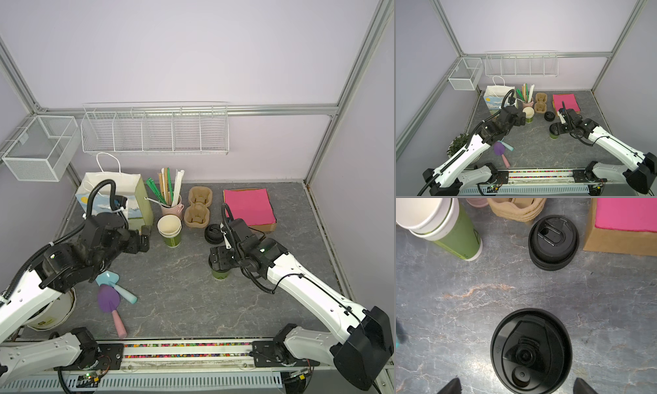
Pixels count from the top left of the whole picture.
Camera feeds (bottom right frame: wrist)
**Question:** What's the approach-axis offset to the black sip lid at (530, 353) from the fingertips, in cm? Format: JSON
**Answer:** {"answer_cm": 3.5}

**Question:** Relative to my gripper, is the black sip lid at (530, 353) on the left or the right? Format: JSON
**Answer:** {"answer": "right"}

